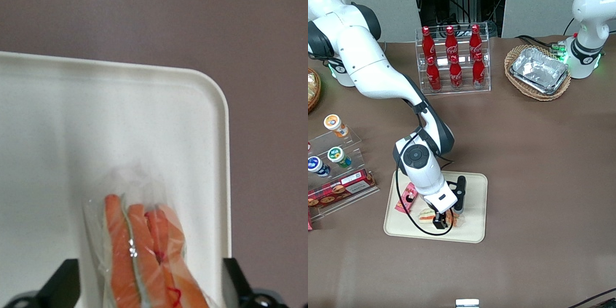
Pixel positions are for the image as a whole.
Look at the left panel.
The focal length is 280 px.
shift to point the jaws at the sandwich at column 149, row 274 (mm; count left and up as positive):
[3, -9]
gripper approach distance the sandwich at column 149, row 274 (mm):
7
